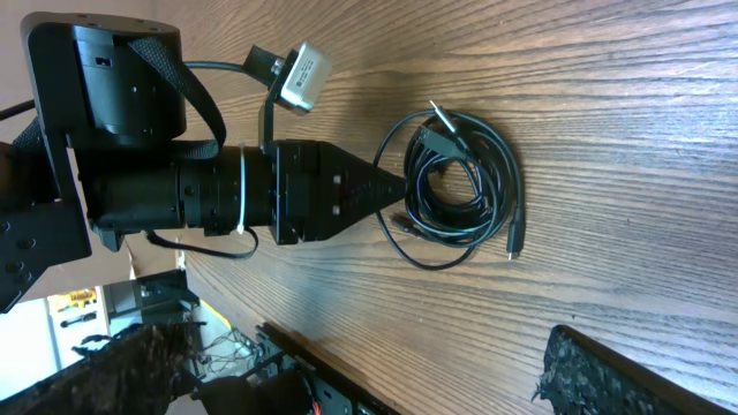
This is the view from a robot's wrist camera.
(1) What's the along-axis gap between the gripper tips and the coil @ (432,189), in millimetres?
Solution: 237 mm
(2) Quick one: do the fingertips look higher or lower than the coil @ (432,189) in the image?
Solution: Lower
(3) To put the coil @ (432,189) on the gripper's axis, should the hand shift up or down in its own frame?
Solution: Down
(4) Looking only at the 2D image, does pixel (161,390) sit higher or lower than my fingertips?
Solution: Lower
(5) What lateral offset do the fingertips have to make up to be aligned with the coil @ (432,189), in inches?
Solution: Right: 2.3 in
